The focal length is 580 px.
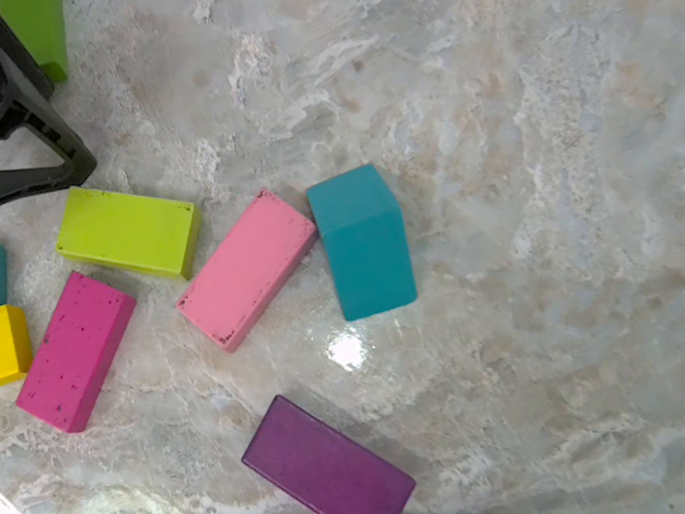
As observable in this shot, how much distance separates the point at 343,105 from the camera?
0.882 feet

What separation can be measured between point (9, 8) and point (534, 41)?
9.49 inches

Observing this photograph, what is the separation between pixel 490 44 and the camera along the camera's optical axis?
275mm

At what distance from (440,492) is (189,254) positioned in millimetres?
136

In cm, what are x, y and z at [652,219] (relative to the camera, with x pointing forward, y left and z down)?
(25.6, -11.5, -1.2)

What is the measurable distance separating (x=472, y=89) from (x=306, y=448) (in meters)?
0.157

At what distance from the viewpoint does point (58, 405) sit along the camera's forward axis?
22.2cm

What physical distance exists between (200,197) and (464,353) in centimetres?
12.8

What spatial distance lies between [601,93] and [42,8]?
0.250m

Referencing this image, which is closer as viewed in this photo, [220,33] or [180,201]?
[180,201]

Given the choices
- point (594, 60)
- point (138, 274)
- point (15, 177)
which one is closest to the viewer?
point (15, 177)

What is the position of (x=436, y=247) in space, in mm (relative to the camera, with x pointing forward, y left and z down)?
(253, -36, -2)

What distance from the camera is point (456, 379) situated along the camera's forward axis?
0.240m

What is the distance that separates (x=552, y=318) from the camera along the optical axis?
24.6 centimetres

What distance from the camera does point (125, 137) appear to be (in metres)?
0.266

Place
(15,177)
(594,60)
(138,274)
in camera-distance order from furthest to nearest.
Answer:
(594,60) → (138,274) → (15,177)

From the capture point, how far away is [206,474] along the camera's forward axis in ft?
0.751

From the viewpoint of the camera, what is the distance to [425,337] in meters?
0.244

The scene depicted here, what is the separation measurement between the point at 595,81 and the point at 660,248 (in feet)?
0.224

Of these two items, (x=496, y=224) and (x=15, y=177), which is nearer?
(x=15, y=177)

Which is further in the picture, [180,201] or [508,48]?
[508,48]

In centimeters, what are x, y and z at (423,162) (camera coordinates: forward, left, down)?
(26.2, -3.1, -3.6)

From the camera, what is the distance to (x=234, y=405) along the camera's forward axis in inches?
9.31
